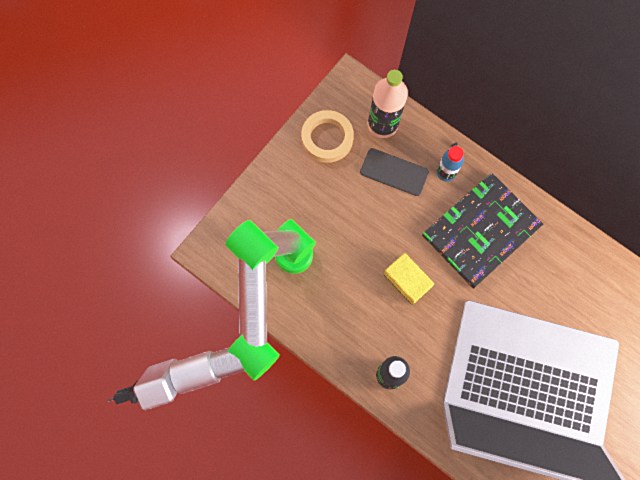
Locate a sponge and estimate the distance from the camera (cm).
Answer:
(408, 278), 151.8 cm

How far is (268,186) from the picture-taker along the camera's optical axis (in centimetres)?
160.5

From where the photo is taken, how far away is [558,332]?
1.52 meters

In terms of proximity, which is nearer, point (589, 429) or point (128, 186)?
point (589, 429)

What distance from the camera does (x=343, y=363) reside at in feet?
4.93

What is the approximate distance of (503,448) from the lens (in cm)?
132.2

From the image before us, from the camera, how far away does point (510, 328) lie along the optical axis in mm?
1521

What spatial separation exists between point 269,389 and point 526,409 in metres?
1.11

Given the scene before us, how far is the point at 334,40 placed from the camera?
277.8 centimetres

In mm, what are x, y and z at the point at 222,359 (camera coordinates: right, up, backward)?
(-165, -202, -1245)

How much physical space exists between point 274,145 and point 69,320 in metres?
1.21

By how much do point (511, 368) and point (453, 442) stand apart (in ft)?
0.89

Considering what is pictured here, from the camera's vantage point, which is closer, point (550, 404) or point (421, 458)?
point (550, 404)

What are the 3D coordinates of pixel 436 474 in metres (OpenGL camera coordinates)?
(0.372, -0.749, -2.354)

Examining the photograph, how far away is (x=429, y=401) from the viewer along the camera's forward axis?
1487 mm

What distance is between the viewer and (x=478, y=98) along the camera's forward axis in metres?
2.17

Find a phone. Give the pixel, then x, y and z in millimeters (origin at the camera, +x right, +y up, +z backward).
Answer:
(394, 172), at (163, 148, -1613)

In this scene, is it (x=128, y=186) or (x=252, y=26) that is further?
(x=252, y=26)

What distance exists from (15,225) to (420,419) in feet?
5.57
